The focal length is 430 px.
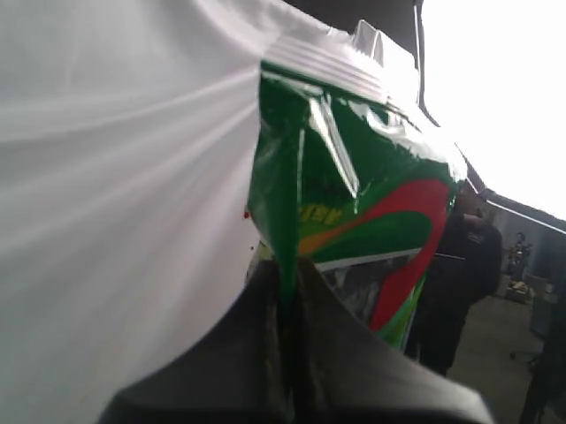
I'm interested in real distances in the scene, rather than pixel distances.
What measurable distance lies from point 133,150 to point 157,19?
0.193m

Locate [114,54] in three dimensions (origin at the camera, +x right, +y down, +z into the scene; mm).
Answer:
(-226, -187, 594)

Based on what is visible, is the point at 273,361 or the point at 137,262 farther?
the point at 137,262

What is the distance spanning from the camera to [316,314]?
0.281 feet

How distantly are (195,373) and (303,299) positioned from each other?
0.033 meters

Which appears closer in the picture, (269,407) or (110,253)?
(269,407)

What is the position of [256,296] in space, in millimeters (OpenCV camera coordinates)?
(-5, 22, 93)

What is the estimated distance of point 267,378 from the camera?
0.061 meters

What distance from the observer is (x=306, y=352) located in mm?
73

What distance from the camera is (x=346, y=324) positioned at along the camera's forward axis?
3.22 inches

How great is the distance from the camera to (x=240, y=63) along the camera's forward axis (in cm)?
74.1

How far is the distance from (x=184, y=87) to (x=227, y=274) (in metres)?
0.310

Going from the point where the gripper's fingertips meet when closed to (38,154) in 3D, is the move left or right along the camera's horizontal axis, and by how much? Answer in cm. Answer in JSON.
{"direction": "left", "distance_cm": 29.7}

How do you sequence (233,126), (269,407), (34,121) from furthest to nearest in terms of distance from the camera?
(233,126) > (34,121) > (269,407)

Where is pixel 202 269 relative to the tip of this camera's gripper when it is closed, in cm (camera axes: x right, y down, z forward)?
(-12.6, 9.1, 57.1)

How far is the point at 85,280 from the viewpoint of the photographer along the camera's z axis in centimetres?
57.2

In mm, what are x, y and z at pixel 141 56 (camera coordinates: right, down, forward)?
(-200, -193, 623)

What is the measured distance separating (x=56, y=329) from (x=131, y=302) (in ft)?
0.317

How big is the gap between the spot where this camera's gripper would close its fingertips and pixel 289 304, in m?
0.019

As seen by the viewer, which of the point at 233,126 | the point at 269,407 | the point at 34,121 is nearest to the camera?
the point at 269,407

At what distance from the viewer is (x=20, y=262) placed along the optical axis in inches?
20.54

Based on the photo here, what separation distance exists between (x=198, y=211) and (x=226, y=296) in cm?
15.2

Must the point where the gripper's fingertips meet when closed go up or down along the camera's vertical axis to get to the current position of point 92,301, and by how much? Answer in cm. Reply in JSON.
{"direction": "down", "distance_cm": 11.2}

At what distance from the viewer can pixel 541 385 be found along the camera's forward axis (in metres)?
1.262

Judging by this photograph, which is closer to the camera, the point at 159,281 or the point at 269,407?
the point at 269,407

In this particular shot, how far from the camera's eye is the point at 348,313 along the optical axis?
0.087m
